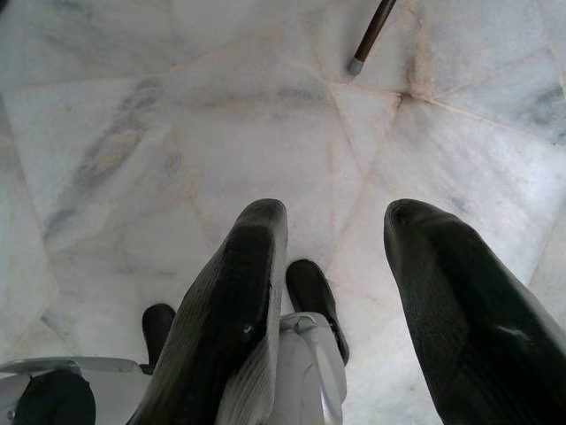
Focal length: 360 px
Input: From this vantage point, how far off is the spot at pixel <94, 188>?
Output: 708mm
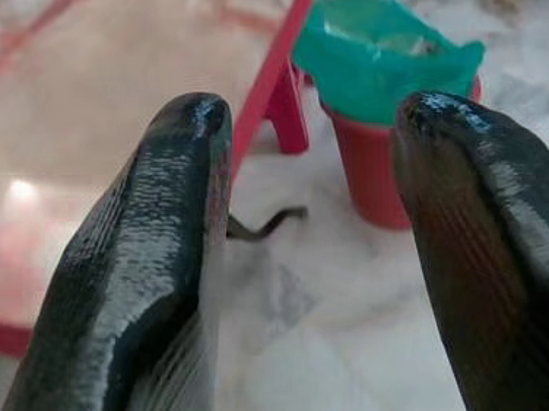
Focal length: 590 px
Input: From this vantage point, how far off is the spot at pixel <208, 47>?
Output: 262mm
